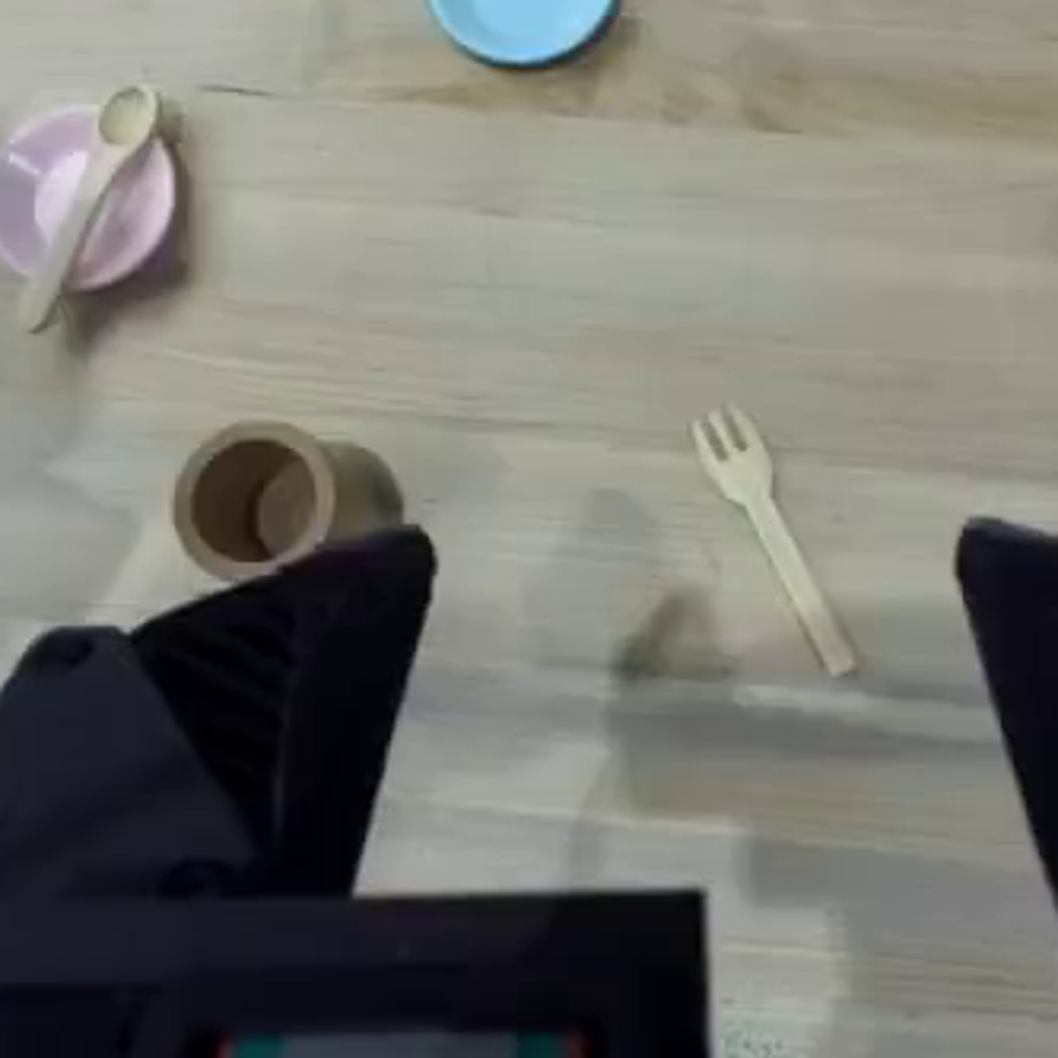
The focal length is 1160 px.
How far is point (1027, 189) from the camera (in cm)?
47.1
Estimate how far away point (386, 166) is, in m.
0.481
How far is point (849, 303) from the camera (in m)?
0.466
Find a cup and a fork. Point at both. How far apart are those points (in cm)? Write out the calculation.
Cup: at (258, 500), depth ≈ 43.3 cm
Fork: at (773, 538), depth ≈ 45.0 cm
Offset in the image plane ≈ 19.4 cm
Depth offset = 45.0 - 43.3 = 1.7 cm
Distance = sqrt(offset in the image plane^2 + depth offset^2) = sqrt(19.4^2 + 1.7^2) = 19.5 cm
